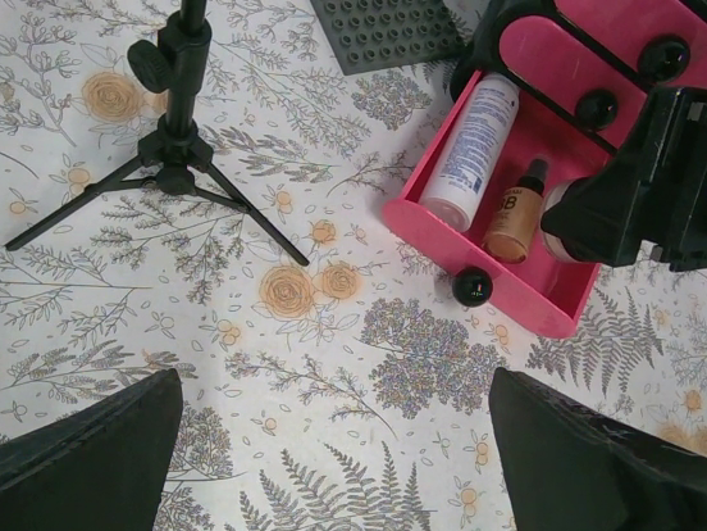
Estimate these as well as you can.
Q: is the white tube near (459, 178) over 9.4 cm wide
A: No
Q: Camera distance of the white tube near (459, 178)? Give it in cm.
A: Around 40.4 cm
